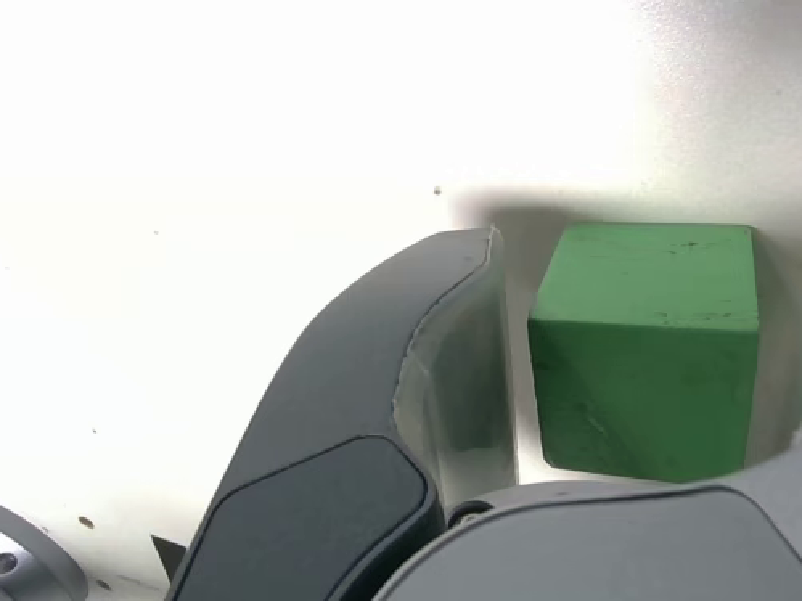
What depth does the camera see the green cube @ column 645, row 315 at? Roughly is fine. Roughly 11 cm
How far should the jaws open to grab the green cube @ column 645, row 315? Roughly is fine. Roughly 4 cm
